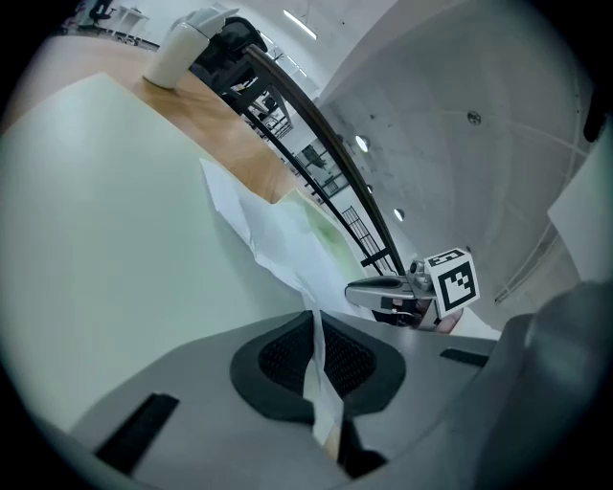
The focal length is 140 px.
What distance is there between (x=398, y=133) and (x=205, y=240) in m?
4.72

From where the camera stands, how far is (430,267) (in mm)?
179

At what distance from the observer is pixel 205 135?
0.19m

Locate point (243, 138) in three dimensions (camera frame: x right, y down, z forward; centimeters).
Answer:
(-17.6, -28.4, 32.4)

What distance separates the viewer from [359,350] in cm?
6.1

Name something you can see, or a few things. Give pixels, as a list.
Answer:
- paper [279,239]

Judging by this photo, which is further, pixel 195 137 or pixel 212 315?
pixel 195 137

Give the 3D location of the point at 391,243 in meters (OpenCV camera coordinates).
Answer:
(0.671, 0.008, 1.085)

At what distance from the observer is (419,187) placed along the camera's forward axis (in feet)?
11.97

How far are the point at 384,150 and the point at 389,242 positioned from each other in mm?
4413

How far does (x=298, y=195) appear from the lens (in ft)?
0.79

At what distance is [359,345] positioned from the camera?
6.1 cm

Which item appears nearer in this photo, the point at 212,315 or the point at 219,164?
the point at 212,315

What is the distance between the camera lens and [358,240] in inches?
42.10

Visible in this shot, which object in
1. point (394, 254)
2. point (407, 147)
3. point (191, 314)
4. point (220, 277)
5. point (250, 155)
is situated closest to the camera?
point (191, 314)

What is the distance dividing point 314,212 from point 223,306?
0.756ft

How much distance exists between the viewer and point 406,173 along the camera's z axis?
374.6 cm

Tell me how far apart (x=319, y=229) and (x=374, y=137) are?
16.964 feet
